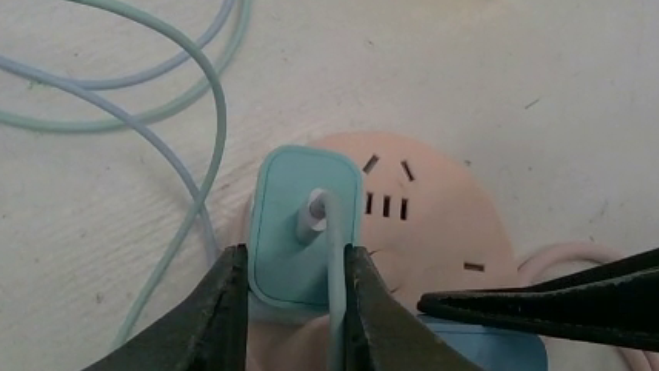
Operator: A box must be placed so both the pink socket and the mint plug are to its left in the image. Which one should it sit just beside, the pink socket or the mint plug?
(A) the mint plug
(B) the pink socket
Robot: B
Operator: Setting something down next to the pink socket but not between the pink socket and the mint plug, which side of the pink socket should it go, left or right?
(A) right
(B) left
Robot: A
